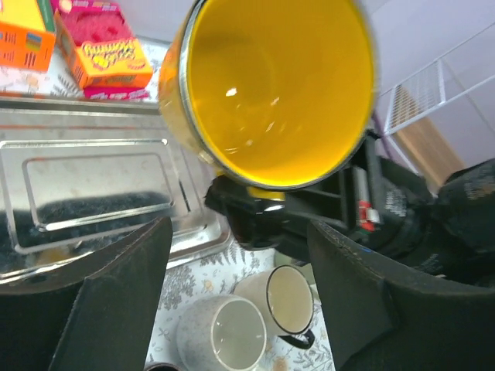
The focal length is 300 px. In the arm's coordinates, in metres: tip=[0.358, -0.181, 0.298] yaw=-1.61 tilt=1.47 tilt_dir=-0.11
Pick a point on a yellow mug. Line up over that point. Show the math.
Yellow mug: at (267, 86)
Where the gripper would land: (238, 224)
Gap right in the picture ≈ -0.010 m, ignoring height (the point only appears right of the landing spot because of the viewpoint)
Gap up in the picture ≈ 0.060 m
Picture right, in the arm's axes = (cos(yaw), sin(yaw)) = (cos(-1.61), sin(-1.61)) = (-0.039, -0.999)
Picture up, in the arm's axes = (-sin(yaw), cos(yaw)) = (0.999, -0.039)
Move = gap right * picture right + gap up * picture up = -0.010 * (-0.039, -0.999) + 0.060 * (0.999, -0.039) = (0.060, 0.008) m
Goal = tip + move = (0.358, -0.181) + (0.060, 0.008) = (0.418, -0.173) m
Distance to move = sqrt(0.060^2 + 0.008^2) = 0.061 m
Already lined up (within 0.02 m)? 0.061 >= 0.02, so no
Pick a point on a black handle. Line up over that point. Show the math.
Black handle: at (305, 344)
Where the gripper would land: (238, 224)
Gap right in the picture ≈ 0.277 m
Gap up in the picture ≈ -0.021 m
Picture right, in the arm's axes = (cos(yaw), sin(yaw)) = (cos(-1.61), sin(-1.61)) = (-0.039, -0.999)
Picture up, in the arm's axes = (-sin(yaw), cos(yaw)) = (0.999, -0.039)
Move = gap right * picture right + gap up * picture up = 0.277 * (-0.039, -0.999) + (-0.021) * (0.999, -0.039) = (-0.032, -0.276) m
Goal = tip + move = (0.358, -0.181) + (-0.032, -0.276) = (0.326, -0.457) m
Distance to move = sqrt((-0.032)^2 + (-0.276)^2) = 0.278 m
Already lined up (within 0.02 m)? 0.278 >= 0.02, so no
